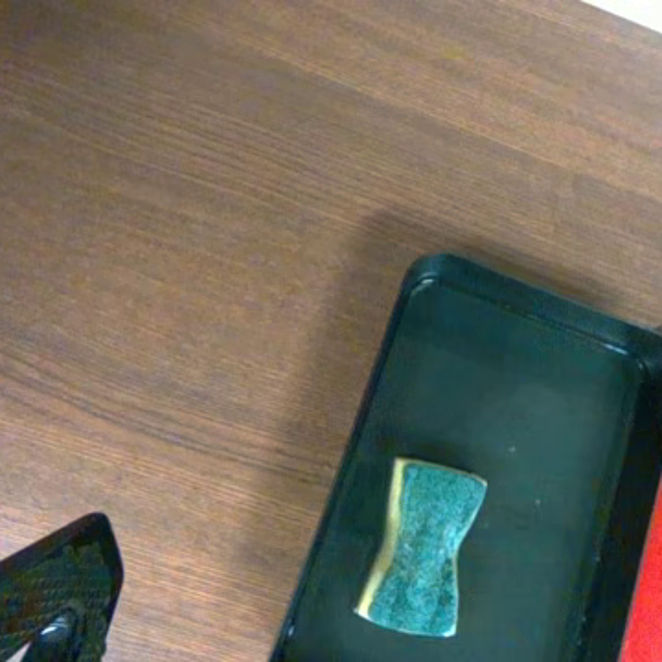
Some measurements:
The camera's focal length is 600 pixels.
1. Distance the end effector must still advance to come level with the sponge?
0.16 m
2. Check whether the black tray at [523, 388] lies right of the TCP. Yes or no?
yes
3. What's the end-effector-frame vertical offset between the gripper's line and the sponge?
0.21 m down
4. How far to go forward till I'm level with the black tray?
0.27 m
